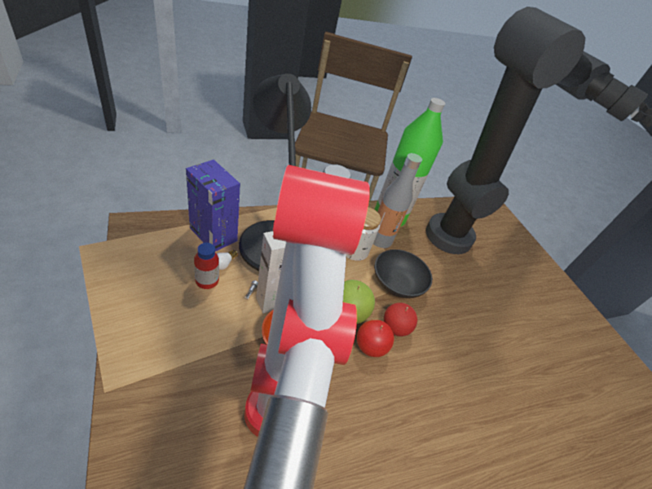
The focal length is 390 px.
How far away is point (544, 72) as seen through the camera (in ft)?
2.042

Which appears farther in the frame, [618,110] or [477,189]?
[618,110]

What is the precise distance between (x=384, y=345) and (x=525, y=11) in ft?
1.952

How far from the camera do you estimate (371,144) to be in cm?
195.1

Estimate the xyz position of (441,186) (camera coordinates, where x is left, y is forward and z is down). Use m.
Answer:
(-0.786, 2.664, -0.397)

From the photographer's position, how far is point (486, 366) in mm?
745

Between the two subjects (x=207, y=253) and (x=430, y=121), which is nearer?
(x=207, y=253)

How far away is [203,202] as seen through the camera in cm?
73.4

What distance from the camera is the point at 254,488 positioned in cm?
28.9

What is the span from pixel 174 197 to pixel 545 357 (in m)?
1.855

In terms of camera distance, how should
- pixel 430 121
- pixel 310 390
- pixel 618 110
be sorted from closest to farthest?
pixel 310 390, pixel 430 121, pixel 618 110

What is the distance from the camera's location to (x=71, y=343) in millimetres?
1439

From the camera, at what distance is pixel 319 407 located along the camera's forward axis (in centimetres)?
32.4

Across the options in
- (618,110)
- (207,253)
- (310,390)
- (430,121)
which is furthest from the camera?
(618,110)

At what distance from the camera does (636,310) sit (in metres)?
2.181

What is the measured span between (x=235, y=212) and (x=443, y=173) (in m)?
2.301

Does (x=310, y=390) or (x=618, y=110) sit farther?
(x=618, y=110)

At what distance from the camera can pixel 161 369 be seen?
620 mm

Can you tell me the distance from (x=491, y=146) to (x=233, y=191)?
0.503 meters

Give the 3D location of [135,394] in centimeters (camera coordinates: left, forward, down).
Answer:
(28.6, 58.7, 22.6)

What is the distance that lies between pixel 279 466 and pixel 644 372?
2.867 feet

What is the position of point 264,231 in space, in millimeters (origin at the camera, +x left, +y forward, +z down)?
(134, 850, -27)

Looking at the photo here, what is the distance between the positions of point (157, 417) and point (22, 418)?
1.033m
